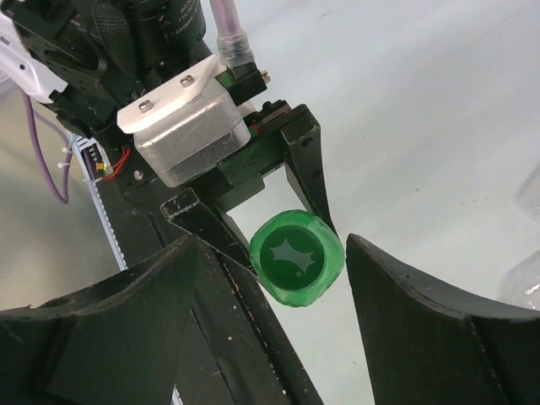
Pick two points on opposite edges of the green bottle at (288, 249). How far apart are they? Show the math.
Actual size ≈ 5.9 cm
Opposite edges: (264, 225), (327, 289)
Apparent size = √((327 - 264)² + (289 - 225)²) = 90 px
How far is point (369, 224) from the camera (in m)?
0.438
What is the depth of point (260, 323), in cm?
42.3
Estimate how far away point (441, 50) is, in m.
0.504
